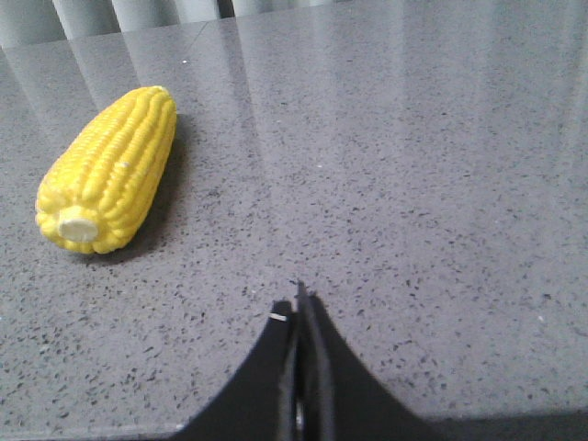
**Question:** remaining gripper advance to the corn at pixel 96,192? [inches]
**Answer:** about 3.9in

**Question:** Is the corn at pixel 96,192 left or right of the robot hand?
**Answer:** left

